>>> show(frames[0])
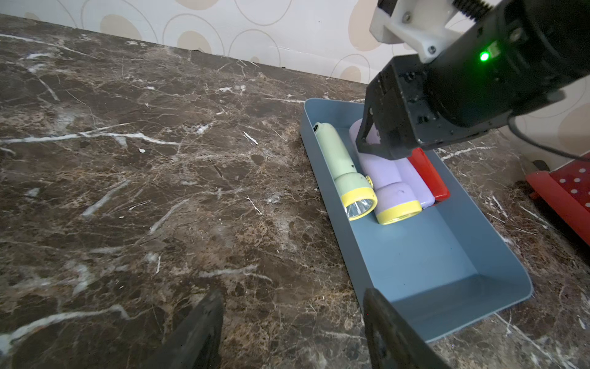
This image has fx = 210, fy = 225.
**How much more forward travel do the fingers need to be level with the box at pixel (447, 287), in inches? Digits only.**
3.5

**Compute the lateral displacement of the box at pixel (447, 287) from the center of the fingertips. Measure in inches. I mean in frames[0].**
right: 6.6

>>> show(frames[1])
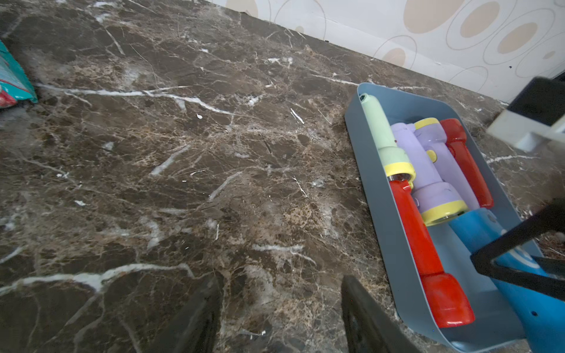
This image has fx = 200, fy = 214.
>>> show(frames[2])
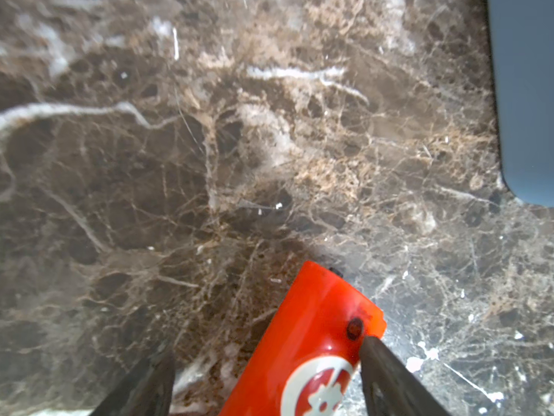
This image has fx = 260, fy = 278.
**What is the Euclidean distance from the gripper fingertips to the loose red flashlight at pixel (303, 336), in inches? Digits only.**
0.6

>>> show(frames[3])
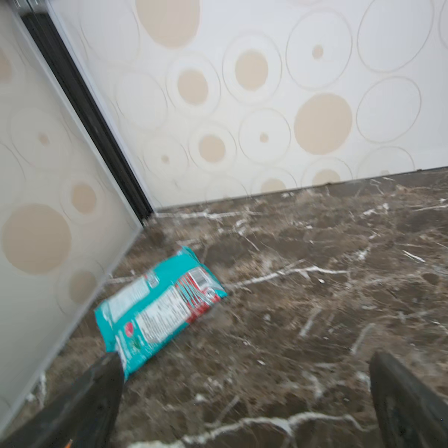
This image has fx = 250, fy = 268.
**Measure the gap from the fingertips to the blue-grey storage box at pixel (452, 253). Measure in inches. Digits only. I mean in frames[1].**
9.7

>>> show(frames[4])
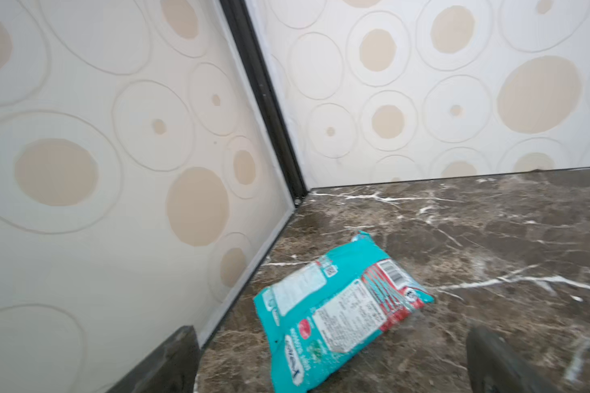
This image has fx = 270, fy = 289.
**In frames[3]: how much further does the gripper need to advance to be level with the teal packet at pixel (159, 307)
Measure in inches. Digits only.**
7.2

